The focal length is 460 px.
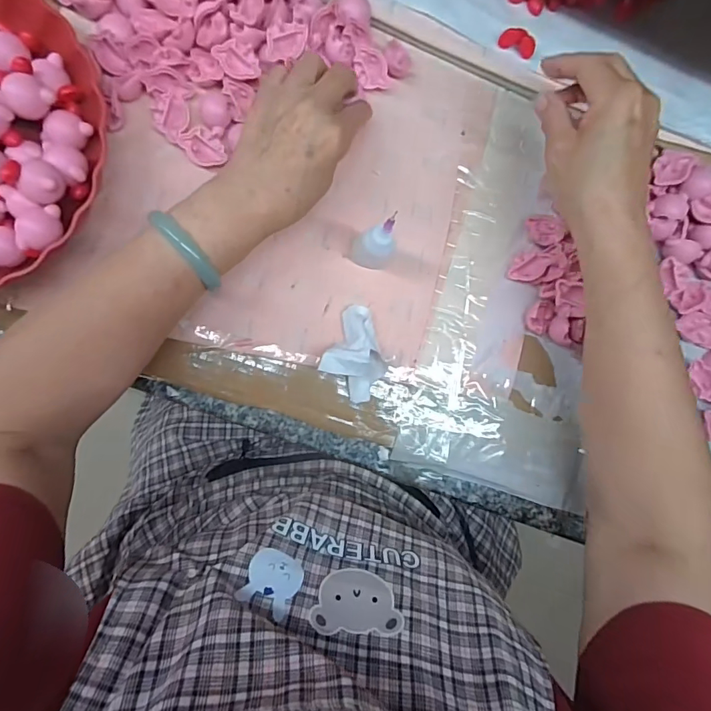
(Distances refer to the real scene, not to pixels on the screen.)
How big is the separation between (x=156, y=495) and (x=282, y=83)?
37.6 centimetres

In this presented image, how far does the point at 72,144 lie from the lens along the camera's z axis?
1.141ft

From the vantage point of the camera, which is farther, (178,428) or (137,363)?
(178,428)

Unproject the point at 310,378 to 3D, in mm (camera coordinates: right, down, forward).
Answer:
(-38, 20, 389)

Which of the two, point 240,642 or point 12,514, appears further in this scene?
point 12,514

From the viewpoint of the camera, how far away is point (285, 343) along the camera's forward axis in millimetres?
388

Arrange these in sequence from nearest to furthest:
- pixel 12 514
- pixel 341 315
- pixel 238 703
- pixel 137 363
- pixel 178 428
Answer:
pixel 238 703 < pixel 12 514 < pixel 137 363 < pixel 341 315 < pixel 178 428

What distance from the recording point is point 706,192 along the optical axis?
0.404m

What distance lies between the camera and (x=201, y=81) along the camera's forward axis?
37.7cm

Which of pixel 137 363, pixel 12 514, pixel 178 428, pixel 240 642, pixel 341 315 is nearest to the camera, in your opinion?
pixel 240 642

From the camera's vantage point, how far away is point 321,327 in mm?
389

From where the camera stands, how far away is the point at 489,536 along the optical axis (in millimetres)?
473

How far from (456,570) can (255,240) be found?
264 mm

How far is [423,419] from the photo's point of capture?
0.398m

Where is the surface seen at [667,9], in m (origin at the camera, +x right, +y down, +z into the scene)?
(0.282, -0.312, 0.413)

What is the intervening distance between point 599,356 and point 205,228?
285 mm

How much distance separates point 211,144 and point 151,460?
12.13 inches

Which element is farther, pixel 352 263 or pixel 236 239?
pixel 352 263

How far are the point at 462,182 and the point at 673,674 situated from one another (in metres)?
0.373

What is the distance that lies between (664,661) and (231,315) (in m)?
0.358

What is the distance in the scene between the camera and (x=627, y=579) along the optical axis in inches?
11.84

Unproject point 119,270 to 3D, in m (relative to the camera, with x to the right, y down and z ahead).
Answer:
(-0.147, -0.053, 0.286)

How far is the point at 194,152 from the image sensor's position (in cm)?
37.2
